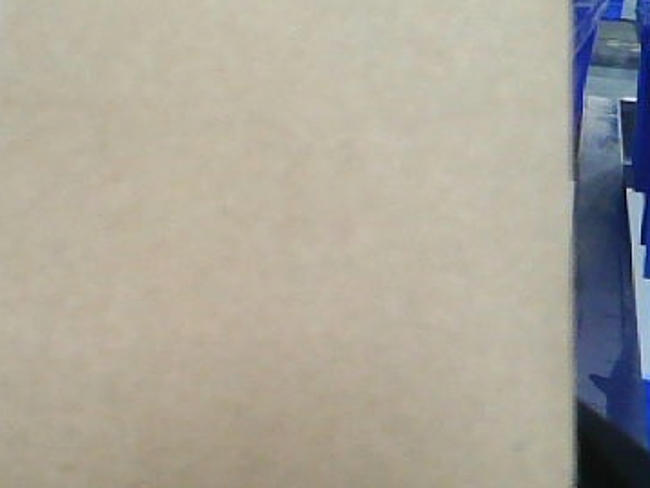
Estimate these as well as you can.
how far is pixel (565, 15) from the cardboard box seen at (275, 231) in real life
Report lengths in millimetres. Roughly is fine. 33 millimetres
Is the gap between the camera and pixel (167, 278) smaller than 200 millimetres? Reply YES or NO. YES
For this image, determine the depth of the cardboard box seen at (275, 231). Report lengths in millimetres. Roughly is fine. 82 millimetres
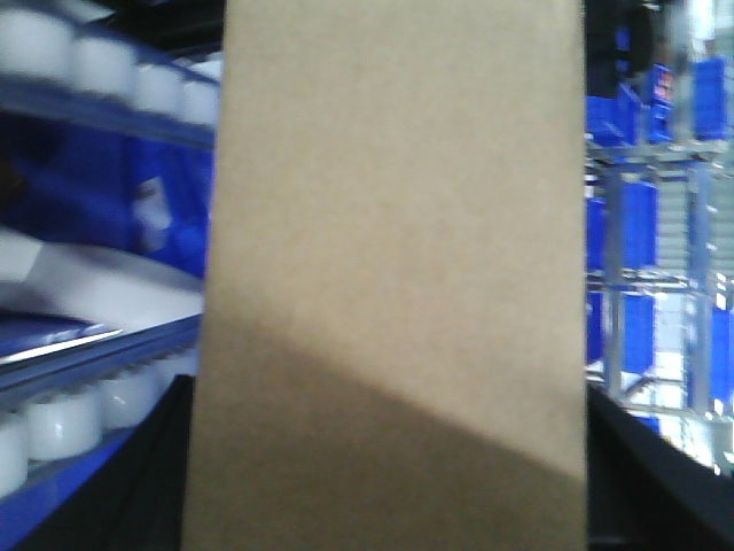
how far is pixel (418, 289) from the cardboard box seen at (396, 276) in real life
Report lengths in millimetres. Roughly is fine. 4 millimetres
Is the gap between the camera and pixel (262, 292) smaller than 120 millimetres? Reply YES or NO. YES
For this image, determine the depth of the cardboard box seen at (396, 276). Report lengths in millimetres. Roughly is fine. 85 millimetres
